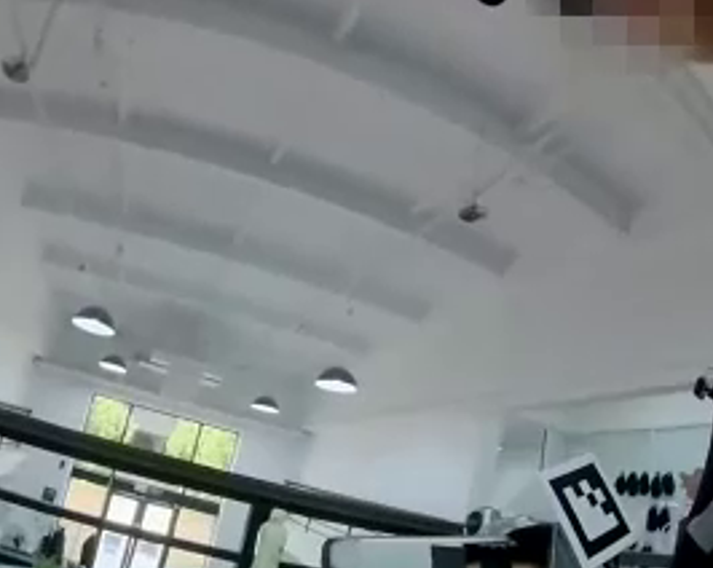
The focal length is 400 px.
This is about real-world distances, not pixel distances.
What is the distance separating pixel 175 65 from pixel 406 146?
196.9 centimetres

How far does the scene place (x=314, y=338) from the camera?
6.650 meters

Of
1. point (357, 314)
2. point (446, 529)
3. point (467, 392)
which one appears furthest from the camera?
point (357, 314)

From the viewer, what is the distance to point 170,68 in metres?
2.925

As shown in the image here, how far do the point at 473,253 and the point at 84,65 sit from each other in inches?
166.63

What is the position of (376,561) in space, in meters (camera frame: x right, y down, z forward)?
(0.021, 0.135, 0.184)

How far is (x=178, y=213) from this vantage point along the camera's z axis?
4511 mm

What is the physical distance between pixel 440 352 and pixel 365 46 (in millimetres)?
3938

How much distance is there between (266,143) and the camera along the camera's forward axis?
3728 mm

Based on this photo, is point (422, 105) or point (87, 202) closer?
point (422, 105)

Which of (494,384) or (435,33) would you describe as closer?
(435,33)

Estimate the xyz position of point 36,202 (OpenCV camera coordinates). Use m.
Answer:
(-3.665, -1.210, 3.884)

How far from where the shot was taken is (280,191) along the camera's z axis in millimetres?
4217

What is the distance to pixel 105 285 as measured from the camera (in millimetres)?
5454

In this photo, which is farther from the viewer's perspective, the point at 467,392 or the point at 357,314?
the point at 357,314

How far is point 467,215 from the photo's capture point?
2.964 m

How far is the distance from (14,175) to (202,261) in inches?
103.43

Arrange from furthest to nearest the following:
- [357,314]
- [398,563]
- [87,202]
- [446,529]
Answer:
[357,314] → [87,202] → [446,529] → [398,563]

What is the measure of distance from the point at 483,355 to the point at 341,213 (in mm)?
2305

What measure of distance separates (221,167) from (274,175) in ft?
1.671

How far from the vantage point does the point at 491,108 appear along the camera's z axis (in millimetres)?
3183

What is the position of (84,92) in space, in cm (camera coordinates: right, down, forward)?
(-219.2, -186.4, 299.5)

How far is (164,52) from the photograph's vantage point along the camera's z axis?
9.126 feet
